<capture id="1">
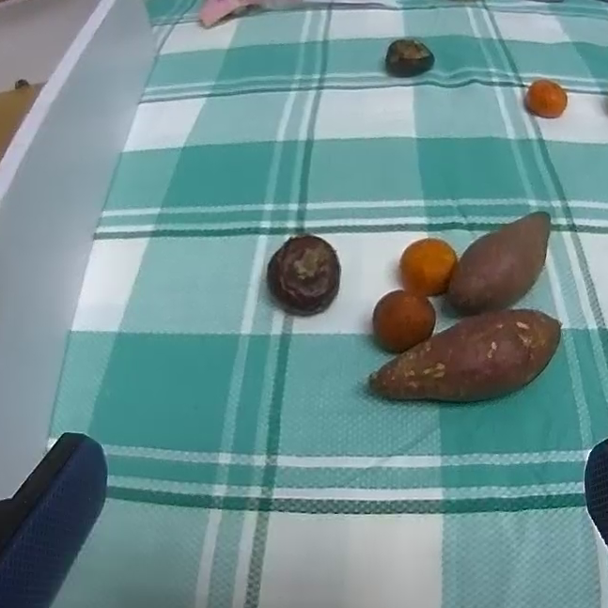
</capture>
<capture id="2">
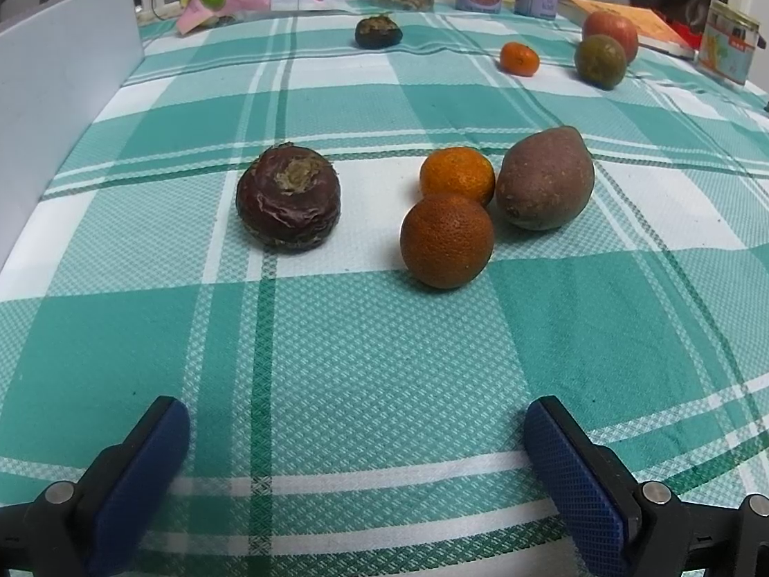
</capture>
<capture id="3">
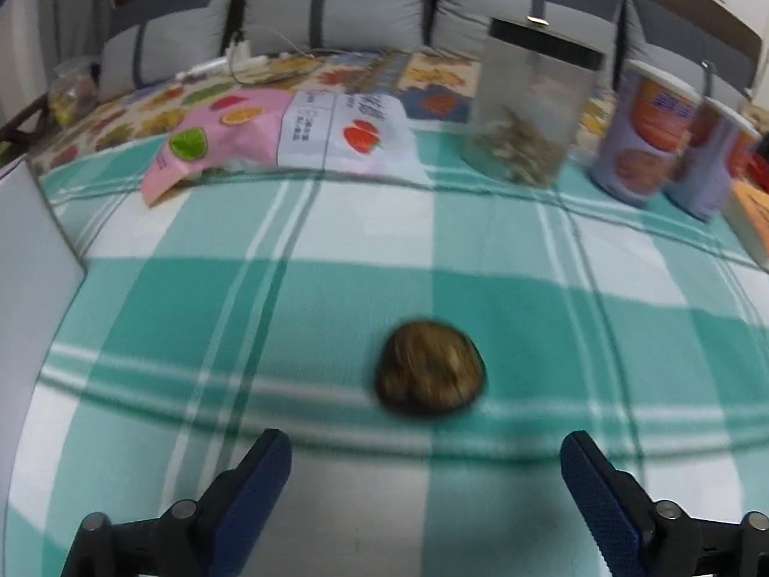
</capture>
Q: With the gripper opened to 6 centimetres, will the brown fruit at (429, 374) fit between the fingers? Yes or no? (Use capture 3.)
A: Yes.
